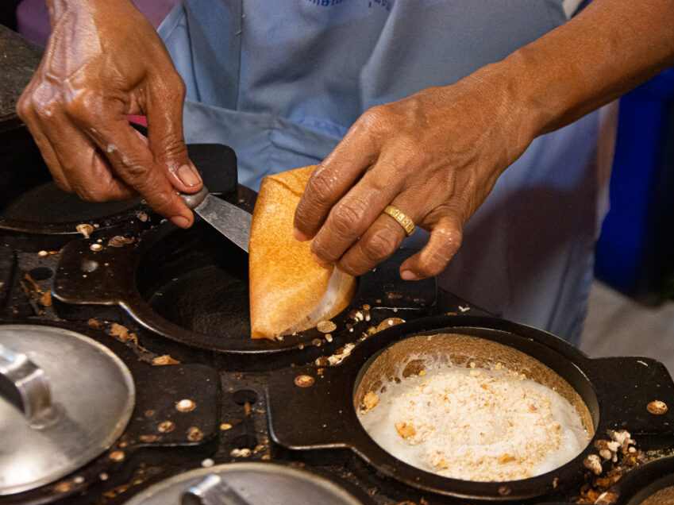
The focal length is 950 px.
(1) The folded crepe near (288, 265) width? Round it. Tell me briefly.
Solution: Edge to edge, the folded crepe near (288, 265) spans 6cm.
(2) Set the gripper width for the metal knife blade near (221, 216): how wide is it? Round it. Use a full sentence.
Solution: Side to side, the width of the metal knife blade near (221, 216) is about 2cm.
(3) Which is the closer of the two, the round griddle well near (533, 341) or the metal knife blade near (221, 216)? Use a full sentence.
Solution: Of the round griddle well near (533, 341) and the metal knife blade near (221, 216), the shallower in depth is the round griddle well.
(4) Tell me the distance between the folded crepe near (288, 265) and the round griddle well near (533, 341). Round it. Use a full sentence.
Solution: The round griddle well near (533, 341) lies at a distance from the folded crepe near (288, 265) of about 15cm.
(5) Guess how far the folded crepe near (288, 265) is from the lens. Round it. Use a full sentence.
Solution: The distance between the lens and the folded crepe near (288, 265) is 57cm.
